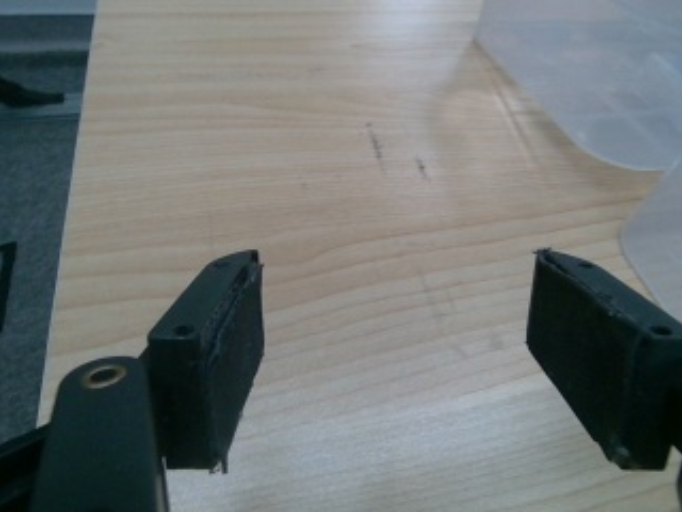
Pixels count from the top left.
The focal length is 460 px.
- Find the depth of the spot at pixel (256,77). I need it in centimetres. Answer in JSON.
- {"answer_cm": 27.5}
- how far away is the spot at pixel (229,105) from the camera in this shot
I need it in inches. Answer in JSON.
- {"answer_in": 10.1}
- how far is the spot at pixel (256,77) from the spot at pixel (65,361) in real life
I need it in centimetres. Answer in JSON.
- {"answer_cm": 18.7}
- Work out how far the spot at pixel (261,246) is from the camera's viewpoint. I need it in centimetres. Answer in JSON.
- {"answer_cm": 20.3}
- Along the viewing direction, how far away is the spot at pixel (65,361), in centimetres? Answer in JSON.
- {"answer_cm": 16.5}
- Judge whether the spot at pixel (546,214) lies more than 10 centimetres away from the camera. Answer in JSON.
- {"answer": true}
